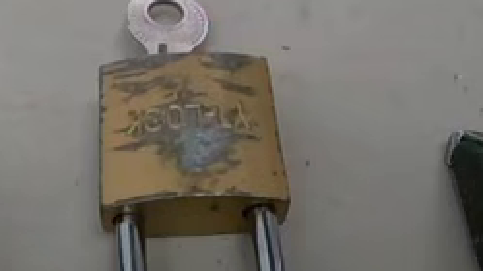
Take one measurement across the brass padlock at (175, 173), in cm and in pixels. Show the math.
True span ≈ 2.2 cm
Opposite edges: (101, 175), (283, 172)
Span in the image = sqrt((283 - 101)^2 + (175 - 172)^2) = 182 px
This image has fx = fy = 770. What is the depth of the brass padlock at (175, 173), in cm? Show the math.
Distance = focal length * true span / span in the image = 770 * 2.2 / 182 = 9.3 cm
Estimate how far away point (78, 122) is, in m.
0.104
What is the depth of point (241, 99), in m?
0.098
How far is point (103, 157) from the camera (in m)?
0.094
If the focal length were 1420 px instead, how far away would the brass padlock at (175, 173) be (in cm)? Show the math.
Distance = focal length * true span / span in the image = 1420 * 2.2 / 182 = 17.2 cm
